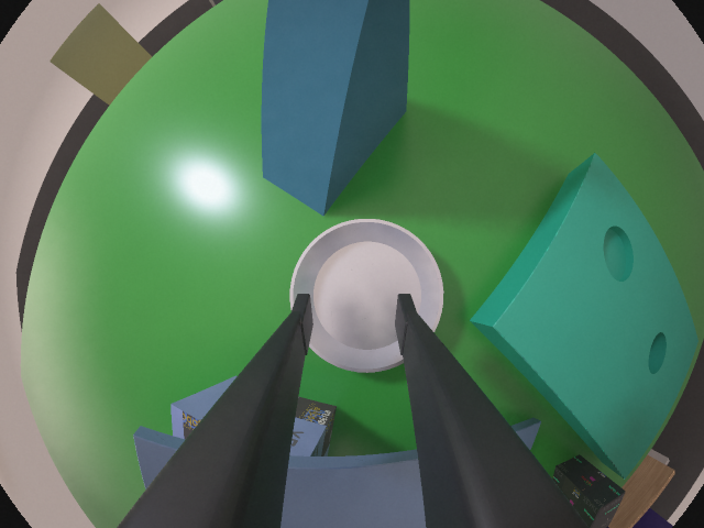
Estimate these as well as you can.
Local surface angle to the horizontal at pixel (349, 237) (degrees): 52 deg
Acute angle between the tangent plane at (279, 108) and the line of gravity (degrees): 32 deg
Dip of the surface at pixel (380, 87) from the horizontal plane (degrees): 90 deg
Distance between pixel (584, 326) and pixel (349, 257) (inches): 5.6 in
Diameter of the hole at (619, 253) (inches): 1.3 in
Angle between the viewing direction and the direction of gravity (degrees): 11 deg
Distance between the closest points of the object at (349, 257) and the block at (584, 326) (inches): 0.8 in
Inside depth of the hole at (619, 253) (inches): 0.3 in
